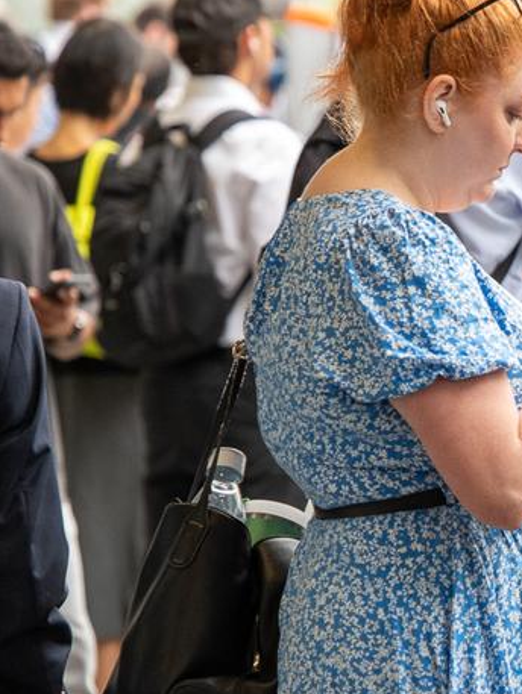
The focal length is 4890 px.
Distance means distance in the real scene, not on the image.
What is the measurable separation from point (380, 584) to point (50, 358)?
857cm

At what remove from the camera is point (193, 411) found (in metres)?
13.4

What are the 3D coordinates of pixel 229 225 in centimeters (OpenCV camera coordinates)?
(-8, -33, 1323)

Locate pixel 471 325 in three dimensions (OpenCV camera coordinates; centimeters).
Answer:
(25, -3, 581)

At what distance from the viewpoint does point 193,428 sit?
13444 mm

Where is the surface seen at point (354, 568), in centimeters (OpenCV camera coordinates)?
(12, 27, 602)

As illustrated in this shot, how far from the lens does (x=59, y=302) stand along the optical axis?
1214 centimetres

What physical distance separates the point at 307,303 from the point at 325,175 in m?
0.23

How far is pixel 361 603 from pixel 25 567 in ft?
2.13

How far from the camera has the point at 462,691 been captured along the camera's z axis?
591cm

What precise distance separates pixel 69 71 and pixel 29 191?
2.58 metres

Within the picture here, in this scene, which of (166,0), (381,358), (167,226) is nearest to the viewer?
(381,358)

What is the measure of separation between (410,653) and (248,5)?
25.8 feet

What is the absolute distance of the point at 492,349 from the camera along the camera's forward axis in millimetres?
5794

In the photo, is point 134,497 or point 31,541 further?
point 134,497

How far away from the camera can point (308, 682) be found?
6126mm

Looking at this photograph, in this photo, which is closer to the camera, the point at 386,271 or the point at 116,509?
the point at 386,271

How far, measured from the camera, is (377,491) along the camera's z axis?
6002 mm

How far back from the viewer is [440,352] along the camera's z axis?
226 inches

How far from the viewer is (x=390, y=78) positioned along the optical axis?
6.05m

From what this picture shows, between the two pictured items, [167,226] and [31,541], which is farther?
[167,226]

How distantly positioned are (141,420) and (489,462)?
880 cm

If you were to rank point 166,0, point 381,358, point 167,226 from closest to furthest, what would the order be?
point 381,358 → point 167,226 → point 166,0
